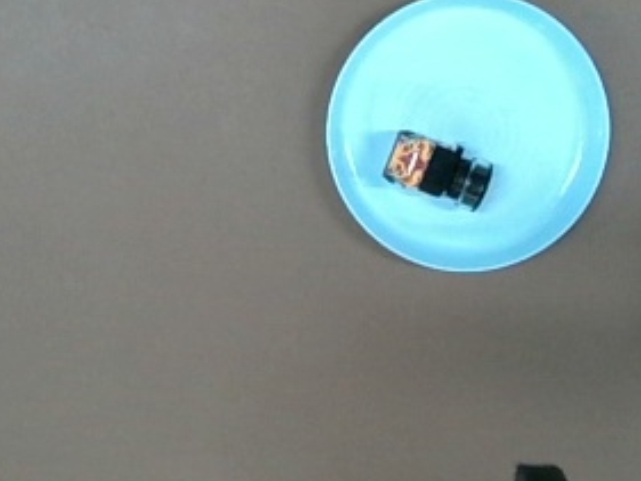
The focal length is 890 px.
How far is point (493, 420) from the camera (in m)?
0.619
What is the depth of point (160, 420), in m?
0.626
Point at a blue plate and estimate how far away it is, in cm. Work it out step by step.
Location: (480, 71)
Edge pixels: (327, 131), (607, 131)
Span in the image = 607 - 327 = 280 px
True span ≈ 18.5 cm
Depth = focal length · true span / span in the image = 890 · 18.5 / 280 = 58.8 cm
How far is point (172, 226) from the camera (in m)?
0.613
